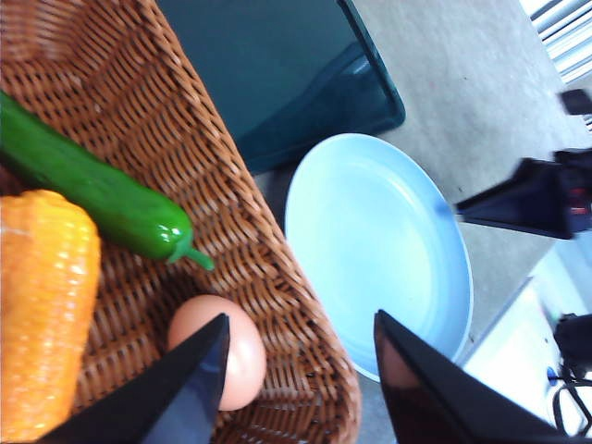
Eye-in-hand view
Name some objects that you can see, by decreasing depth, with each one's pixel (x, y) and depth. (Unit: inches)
light blue plate: [370, 231]; 14.4 in
brown wicker basket: [113, 77]; 9.5 in
brown egg: [246, 363]; 8.1 in
orange corn cob: [50, 249]; 6.5 in

